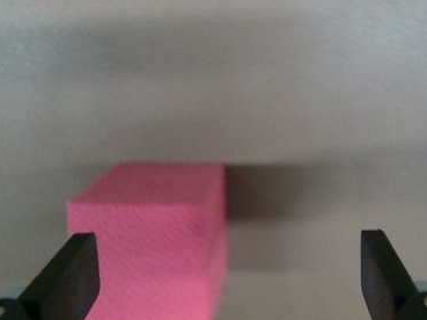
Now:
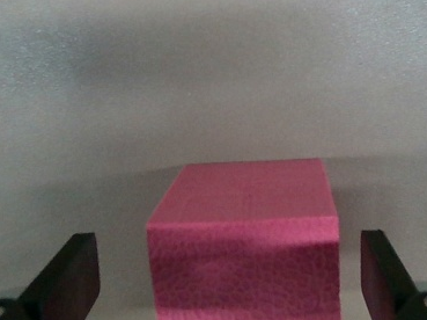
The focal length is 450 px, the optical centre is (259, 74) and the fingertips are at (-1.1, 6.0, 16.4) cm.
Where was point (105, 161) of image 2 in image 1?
[83, 151]
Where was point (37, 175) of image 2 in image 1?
[12, 161]
